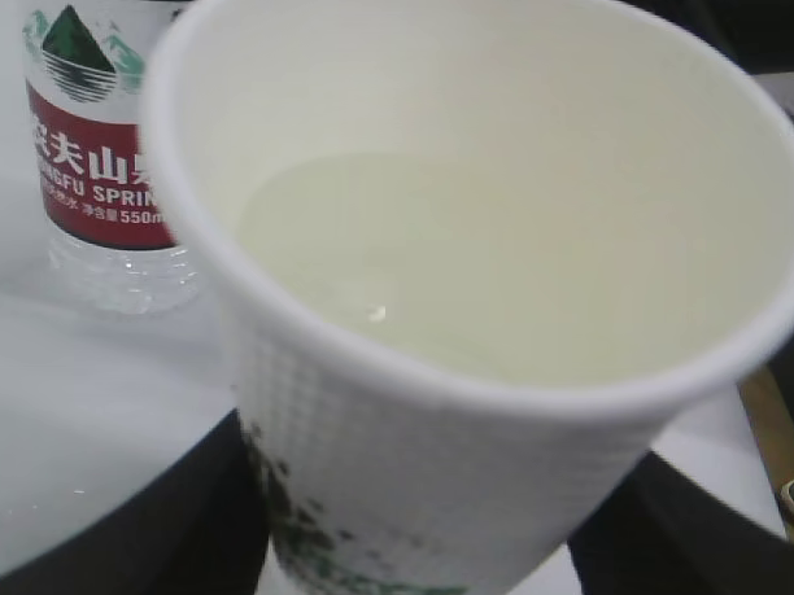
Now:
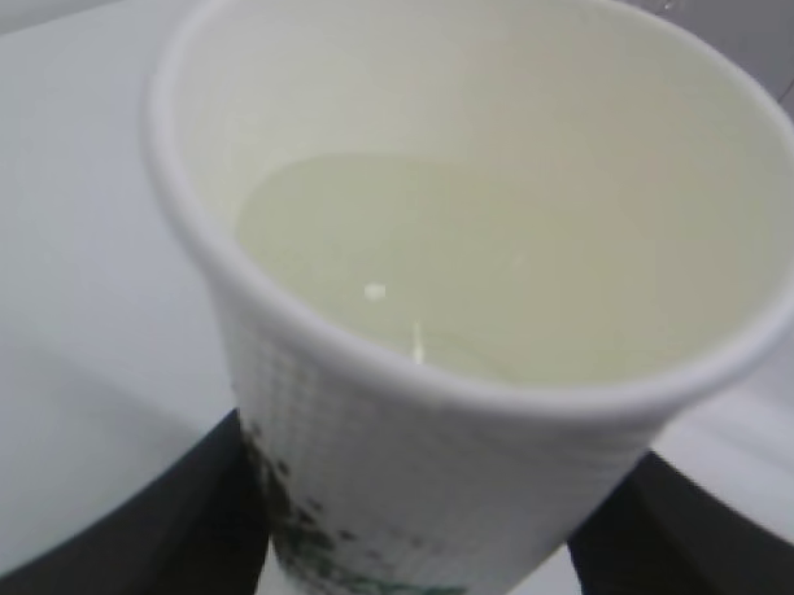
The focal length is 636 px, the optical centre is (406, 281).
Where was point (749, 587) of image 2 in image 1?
on the gripper
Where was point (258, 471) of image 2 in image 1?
on the gripper
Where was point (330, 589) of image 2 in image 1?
on the gripper
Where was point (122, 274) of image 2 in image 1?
out of view
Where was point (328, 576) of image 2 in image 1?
on the gripper
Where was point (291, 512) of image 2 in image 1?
on the gripper
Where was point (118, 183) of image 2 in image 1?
out of view
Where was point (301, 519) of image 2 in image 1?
on the gripper
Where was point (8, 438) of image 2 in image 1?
out of view
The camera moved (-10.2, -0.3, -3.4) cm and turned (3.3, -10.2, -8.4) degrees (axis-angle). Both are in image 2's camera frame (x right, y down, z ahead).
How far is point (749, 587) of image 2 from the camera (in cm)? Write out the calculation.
Same point in image 1: it moves with the camera, so can't triangulate
Depth by eye ≈ 6.4 cm
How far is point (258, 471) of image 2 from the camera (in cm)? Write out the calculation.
Same point in image 1: it moves with the camera, so can't triangulate
Depth by eye ≈ 10.3 cm
